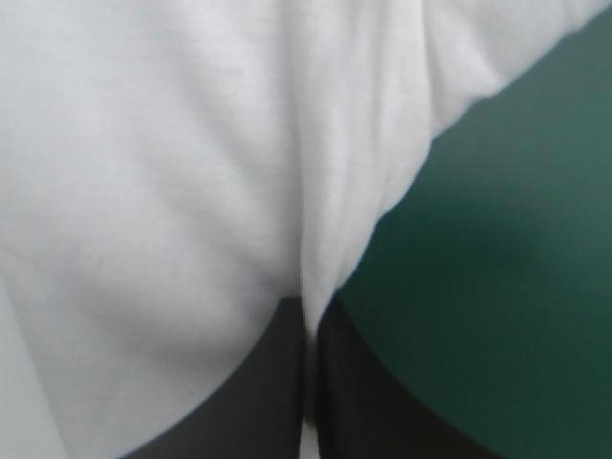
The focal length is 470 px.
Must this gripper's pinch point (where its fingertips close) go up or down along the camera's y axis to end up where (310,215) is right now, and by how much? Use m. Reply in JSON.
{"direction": "up", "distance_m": 0.030}

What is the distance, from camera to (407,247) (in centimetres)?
11.2

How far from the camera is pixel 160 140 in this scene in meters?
0.110

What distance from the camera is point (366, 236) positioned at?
112 mm

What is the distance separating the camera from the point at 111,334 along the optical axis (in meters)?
0.123

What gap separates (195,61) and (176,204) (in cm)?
3.3

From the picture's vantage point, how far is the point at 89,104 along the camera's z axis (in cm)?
10.8

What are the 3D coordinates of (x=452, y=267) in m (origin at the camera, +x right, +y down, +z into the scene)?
(0.035, 0.014, 0.112)

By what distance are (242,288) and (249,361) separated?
34 mm

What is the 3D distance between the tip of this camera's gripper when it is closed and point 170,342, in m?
0.036

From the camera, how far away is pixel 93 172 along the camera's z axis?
0.112 metres

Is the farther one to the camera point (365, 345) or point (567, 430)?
point (567, 430)

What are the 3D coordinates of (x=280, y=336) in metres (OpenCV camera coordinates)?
(-0.005, 0.026, 0.096)

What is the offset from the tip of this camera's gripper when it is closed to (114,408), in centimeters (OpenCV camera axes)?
(-5.4, 2.3, 0.9)

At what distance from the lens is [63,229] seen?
11.4 cm

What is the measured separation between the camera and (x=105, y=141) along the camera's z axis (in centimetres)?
11.0

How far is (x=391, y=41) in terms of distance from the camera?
9.9 cm

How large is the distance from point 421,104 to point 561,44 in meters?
0.029

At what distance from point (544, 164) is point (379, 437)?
0.069 meters

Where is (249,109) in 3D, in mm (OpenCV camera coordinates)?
(-13, -22, 106)

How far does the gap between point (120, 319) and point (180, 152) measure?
0.047 meters

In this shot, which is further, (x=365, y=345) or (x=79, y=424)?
(x=79, y=424)

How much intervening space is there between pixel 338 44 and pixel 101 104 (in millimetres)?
55

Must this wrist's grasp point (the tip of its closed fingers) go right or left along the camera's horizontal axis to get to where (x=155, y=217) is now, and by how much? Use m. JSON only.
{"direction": "left", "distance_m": 0.037}
